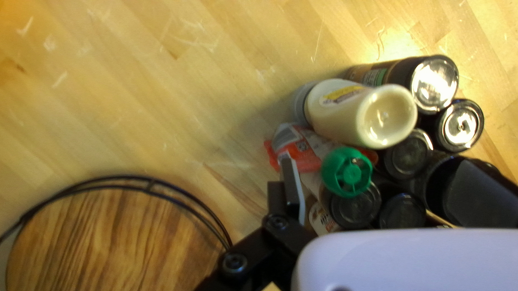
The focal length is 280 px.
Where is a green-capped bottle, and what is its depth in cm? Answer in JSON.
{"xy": [346, 171], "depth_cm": 17.6}
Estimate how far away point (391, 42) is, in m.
0.311
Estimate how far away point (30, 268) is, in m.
0.280
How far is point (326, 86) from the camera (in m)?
0.259
